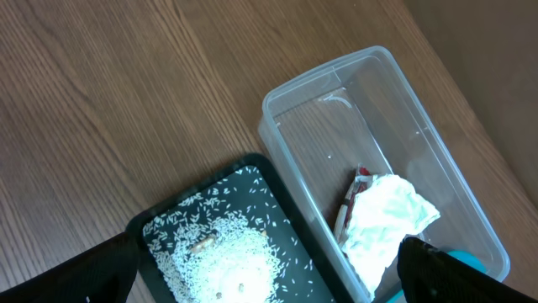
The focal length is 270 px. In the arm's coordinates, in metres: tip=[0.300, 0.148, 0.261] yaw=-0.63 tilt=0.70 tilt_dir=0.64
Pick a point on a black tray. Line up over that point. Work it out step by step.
Black tray: at (262, 172)
Going straight down, the gripper lands at: (219, 220)
Gap right in the picture ≈ 0.054 m
Gap up in the picture ≈ 0.063 m
Picture right, in the arm's axes = (cos(yaw), sin(yaw)) = (cos(-0.63), sin(-0.63)) = (0.808, -0.589)
Picture up, in the arm's axes = (-sin(yaw), cos(yaw)) = (0.589, 0.808)
Move = gap right · picture right + gap up · picture up = 0.054 · (0.808, -0.589) + 0.063 · (0.589, 0.808) = (0.081, 0.019) m
New position = tip + move = (0.300, 0.148) + (0.081, 0.019) = (0.381, 0.167) m
Length of the move = √(0.081² + 0.019²) = 0.083 m
Lined up to begin with (within 0.02 m)? 0.083 ≥ 0.02, so no
